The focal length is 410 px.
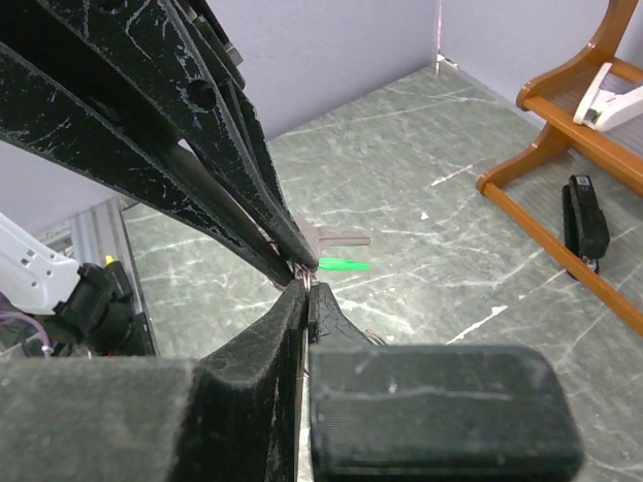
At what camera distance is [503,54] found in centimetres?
72.2

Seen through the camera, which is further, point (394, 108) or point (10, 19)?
point (394, 108)

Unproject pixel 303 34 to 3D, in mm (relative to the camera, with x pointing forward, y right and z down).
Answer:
(716, -31, -367)

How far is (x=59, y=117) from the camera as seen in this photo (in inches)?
4.02

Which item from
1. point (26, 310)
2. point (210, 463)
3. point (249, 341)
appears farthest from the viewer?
point (26, 310)

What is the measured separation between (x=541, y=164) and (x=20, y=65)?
0.695 m

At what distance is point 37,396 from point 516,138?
30.08 inches

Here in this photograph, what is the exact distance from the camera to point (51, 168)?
0.681m

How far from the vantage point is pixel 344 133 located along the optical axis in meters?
0.766

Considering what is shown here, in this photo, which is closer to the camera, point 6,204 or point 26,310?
point 26,310

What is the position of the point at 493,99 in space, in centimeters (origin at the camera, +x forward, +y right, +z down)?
(75.2, 32.4, -26.6)

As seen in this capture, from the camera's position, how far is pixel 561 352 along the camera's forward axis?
47.2cm

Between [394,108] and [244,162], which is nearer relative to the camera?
[244,162]

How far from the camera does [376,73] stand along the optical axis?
84.7 cm

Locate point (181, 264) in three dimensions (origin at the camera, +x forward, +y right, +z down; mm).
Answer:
(651, -224, 38)

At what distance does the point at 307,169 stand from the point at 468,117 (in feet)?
1.017

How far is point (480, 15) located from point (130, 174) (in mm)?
797

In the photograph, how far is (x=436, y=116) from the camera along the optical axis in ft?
2.467

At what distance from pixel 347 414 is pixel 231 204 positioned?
0.132 meters

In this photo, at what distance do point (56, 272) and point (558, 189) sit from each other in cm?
68.2

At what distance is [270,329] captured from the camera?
3.86 inches

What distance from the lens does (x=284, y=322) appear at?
10.2 cm

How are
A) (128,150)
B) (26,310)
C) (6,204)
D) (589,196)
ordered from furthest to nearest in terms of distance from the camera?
(6,204) → (589,196) → (26,310) → (128,150)
